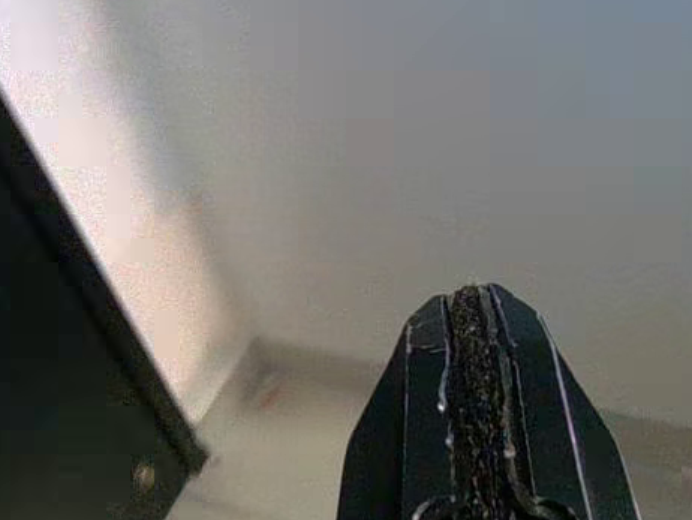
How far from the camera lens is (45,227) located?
2.367 feet

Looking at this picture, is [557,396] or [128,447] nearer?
[557,396]

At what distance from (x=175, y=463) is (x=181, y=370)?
0.146 m

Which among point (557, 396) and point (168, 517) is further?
point (168, 517)

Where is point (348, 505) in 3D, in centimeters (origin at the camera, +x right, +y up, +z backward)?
(0.0, -2.7, -6.8)

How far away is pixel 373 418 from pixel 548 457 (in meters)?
0.022

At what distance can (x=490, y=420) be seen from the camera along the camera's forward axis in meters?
0.072

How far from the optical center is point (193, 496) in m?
0.950

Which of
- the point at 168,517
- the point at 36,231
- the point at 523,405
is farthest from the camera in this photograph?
the point at 168,517

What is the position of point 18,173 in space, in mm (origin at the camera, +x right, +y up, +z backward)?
(-350, 94, -679)

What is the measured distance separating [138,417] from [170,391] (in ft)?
0.181

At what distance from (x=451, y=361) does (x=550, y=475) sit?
2.0 cm

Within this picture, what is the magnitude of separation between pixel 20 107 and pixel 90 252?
0.187 metres

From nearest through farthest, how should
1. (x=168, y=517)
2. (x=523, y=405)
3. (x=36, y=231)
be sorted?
(x=523, y=405)
(x=36, y=231)
(x=168, y=517)

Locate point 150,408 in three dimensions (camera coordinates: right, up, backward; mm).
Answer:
(-279, -212, -906)

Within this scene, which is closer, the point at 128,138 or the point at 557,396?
the point at 557,396

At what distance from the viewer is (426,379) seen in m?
0.079

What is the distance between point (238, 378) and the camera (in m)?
1.107

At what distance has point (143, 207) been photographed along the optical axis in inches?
34.70

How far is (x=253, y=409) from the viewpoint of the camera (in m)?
1.067

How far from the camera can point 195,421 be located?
1038 millimetres

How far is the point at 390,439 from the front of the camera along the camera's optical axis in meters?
0.073
